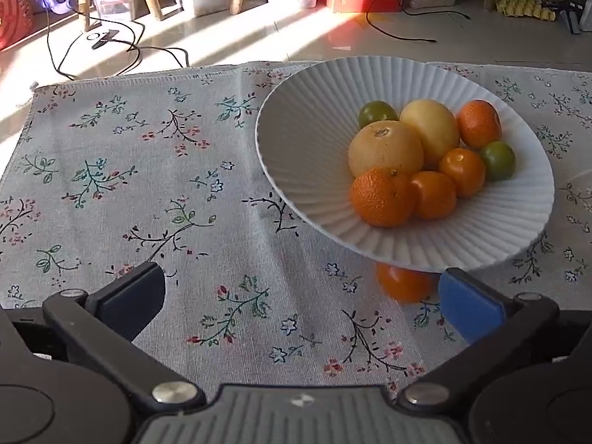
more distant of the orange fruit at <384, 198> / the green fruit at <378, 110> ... The green fruit
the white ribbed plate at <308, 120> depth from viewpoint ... 0.31 m
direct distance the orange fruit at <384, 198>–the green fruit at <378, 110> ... 0.09 m
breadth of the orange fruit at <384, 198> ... 0.04 m
